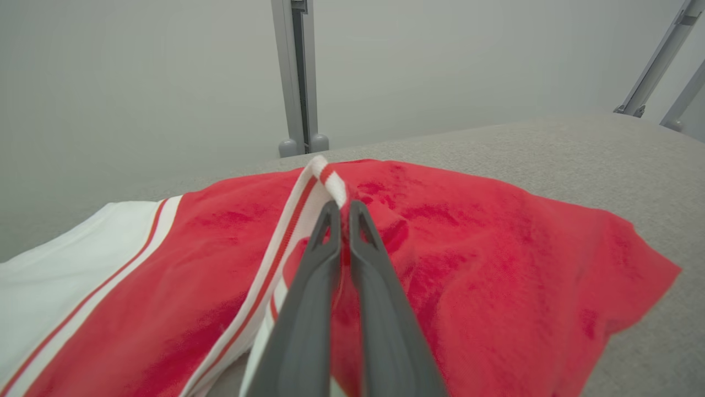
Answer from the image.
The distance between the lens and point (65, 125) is 433 millimeters.
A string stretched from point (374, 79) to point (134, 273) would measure 517 millimeters.
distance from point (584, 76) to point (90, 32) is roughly 1053 millimeters
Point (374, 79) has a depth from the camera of 556 millimeters.
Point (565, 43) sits 617 millimeters from the camera.
